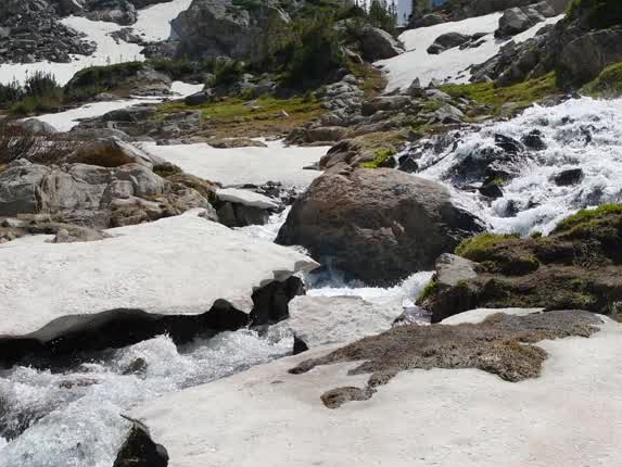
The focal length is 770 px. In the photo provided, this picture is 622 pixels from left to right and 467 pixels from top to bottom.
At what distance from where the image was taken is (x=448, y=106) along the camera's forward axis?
41905mm

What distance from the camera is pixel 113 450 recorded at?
947cm

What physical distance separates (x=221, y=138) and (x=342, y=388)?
41.1 meters

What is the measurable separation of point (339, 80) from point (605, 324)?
2468 inches

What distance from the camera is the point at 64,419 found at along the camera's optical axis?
10.3 meters

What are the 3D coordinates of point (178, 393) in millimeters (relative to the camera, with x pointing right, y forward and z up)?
(-1624, 9518, -1971)

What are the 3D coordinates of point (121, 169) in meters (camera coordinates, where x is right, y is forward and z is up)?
(-5.65, 23.16, 1.89)

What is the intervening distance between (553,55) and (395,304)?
3936 cm

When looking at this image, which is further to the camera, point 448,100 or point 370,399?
point 448,100

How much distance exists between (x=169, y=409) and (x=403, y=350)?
3073mm

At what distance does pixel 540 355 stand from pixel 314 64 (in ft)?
220

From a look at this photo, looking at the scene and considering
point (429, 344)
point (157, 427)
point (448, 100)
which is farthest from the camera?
point (448, 100)

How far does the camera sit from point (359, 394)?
8.68m

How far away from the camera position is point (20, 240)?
674 inches

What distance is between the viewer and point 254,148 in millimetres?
39983

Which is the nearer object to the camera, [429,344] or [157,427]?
[157,427]

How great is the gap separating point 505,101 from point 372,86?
26.8 meters

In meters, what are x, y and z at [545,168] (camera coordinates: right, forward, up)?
(7.37, 23.90, 2.03)

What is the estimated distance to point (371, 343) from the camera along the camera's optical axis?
1060cm

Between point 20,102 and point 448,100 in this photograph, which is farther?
point 20,102

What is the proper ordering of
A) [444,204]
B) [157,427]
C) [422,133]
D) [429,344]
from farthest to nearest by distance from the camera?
[422,133]
[444,204]
[429,344]
[157,427]

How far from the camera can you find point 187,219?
1939 centimetres

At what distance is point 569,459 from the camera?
6.73 meters
